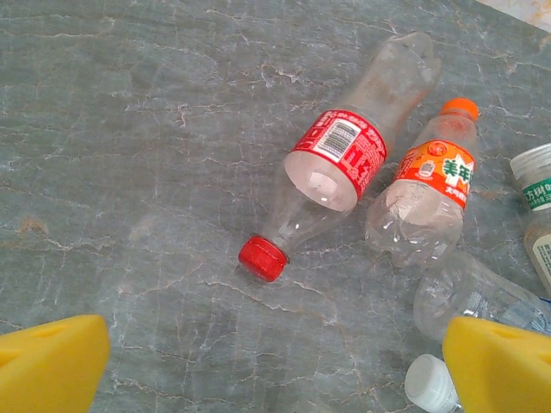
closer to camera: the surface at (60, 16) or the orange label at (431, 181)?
the orange label at (431, 181)

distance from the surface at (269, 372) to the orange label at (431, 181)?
17.3 cm

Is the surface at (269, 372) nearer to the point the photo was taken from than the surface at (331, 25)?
yes

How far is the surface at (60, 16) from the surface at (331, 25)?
25.5 cm

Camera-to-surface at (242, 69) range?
31.1 cm

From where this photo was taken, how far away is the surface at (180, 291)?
23.9 cm

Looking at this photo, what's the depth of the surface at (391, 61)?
27.7 cm

